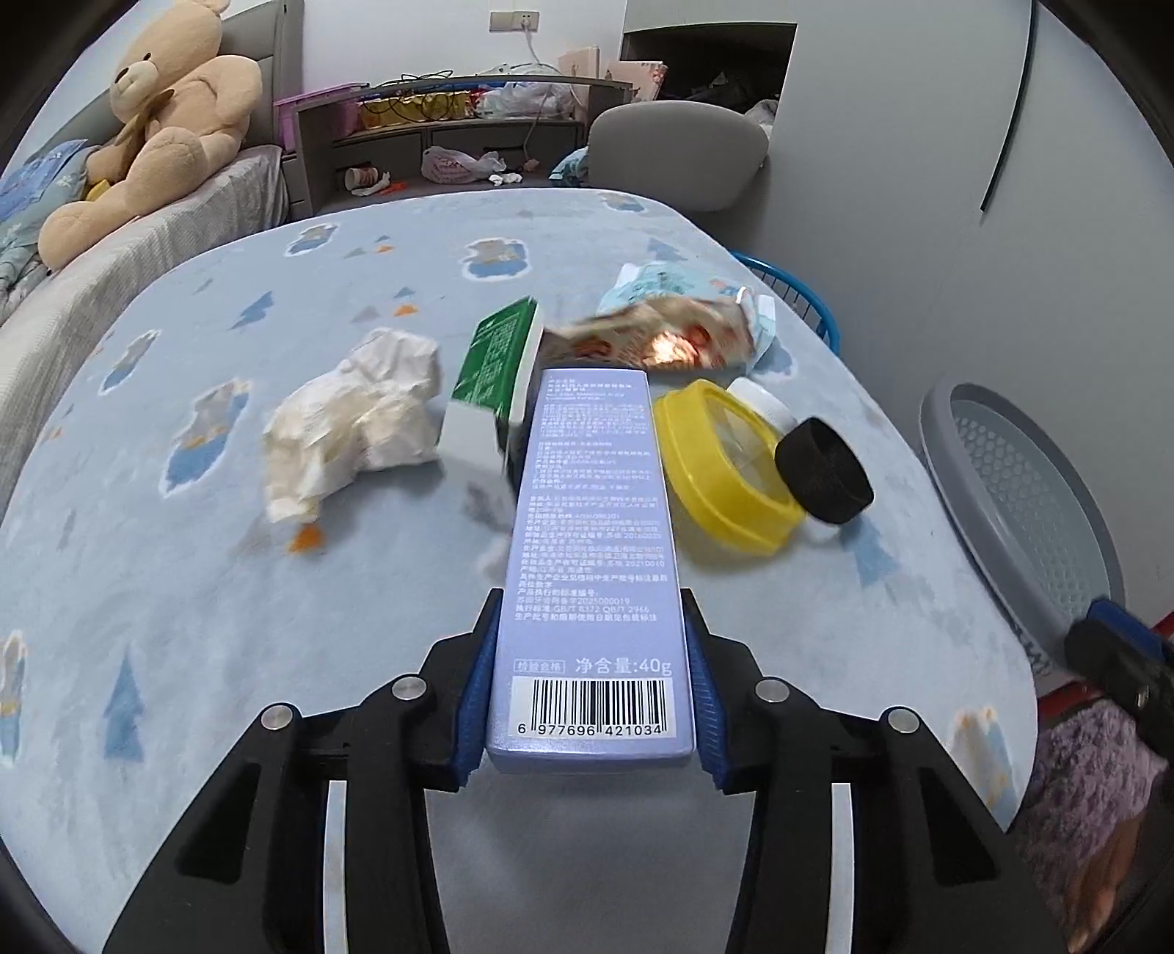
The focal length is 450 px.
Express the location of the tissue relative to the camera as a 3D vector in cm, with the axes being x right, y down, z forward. (-8.9, -3.1, 15.5)
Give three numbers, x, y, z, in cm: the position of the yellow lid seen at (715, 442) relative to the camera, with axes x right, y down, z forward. (4.2, -2.0, 14.8)
